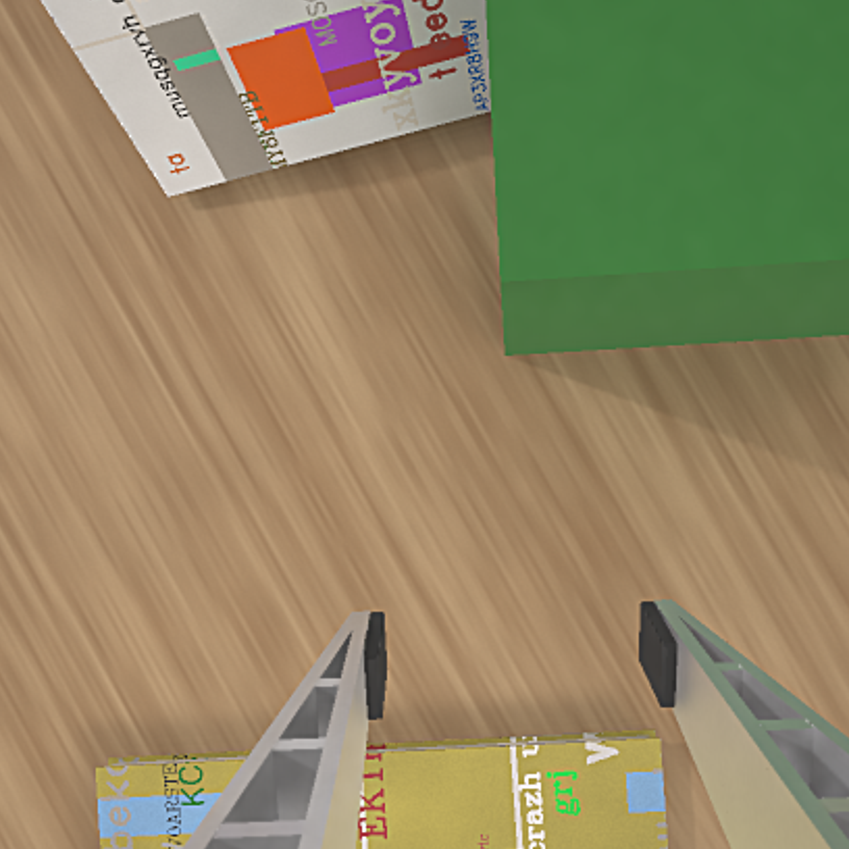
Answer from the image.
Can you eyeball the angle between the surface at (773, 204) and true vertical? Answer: About 90 deg
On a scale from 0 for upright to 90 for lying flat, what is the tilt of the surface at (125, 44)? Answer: About 25 deg
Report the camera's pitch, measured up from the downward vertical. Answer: About 6 deg
